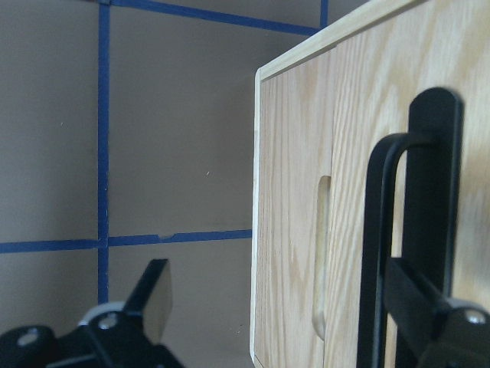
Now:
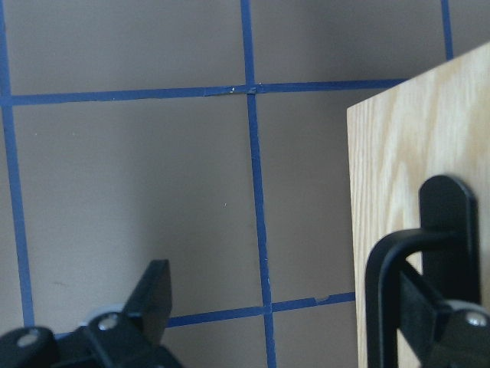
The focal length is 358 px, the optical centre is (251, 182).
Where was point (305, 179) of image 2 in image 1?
[158, 109]
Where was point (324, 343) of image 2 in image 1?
hidden
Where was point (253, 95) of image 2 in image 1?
[107, 6]
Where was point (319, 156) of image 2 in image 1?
[177, 87]
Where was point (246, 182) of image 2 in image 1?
[89, 102]
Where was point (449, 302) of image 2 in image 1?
on the gripper
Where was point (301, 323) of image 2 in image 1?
[140, 260]
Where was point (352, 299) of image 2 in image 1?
[200, 239]
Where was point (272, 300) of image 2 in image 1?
[109, 234]
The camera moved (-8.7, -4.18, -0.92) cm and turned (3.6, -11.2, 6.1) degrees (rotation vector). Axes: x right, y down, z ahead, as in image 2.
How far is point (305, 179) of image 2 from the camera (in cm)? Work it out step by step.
In image 1: (158, 109)
Lens distortion: small
Corrected for the turn = (158, 109) rotated by (-3.6, 11.2, -6.1) degrees = (225, 140)
Disparity in x = 225 − 305 = -80 px
Pixels from centre = 225 − 251 = -26 px
Depth = (focal length × move right − pixels from centre × move ahead) ÷ disparity = (358 × (-8.7) − (-26) × (-0.92)) ÷ (-80) = (-3114.6 − 23.92) ÷ (-80) = -3138.52 ÷ (-80) = 39.2 cm
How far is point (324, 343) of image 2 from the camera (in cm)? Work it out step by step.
In image 1: hidden, so can't triangulate
Depth by eye ≈ 40.1 cm
